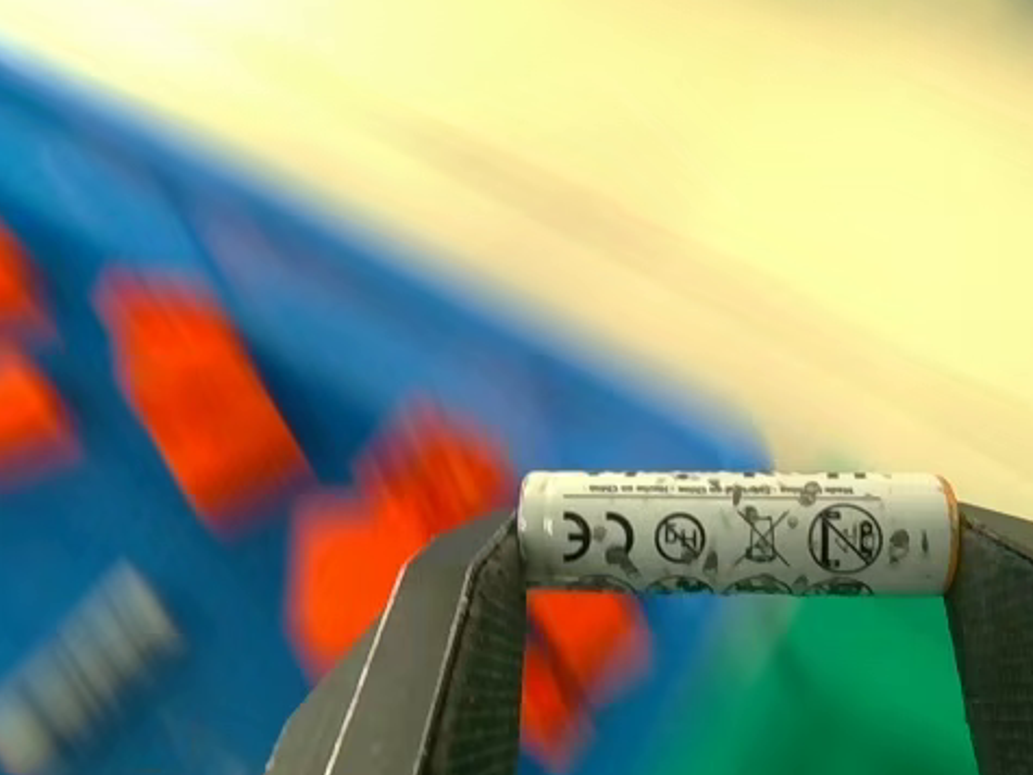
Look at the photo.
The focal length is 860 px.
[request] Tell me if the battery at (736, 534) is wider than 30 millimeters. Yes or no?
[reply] No
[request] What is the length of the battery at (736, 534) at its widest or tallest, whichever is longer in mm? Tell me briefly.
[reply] In the real world, the longest dimension of the battery at (736, 534) is about 47 millimeters.
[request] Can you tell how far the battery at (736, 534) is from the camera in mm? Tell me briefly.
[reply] Looking through the camera, the battery at (736, 534) is about 92 millimeters away.
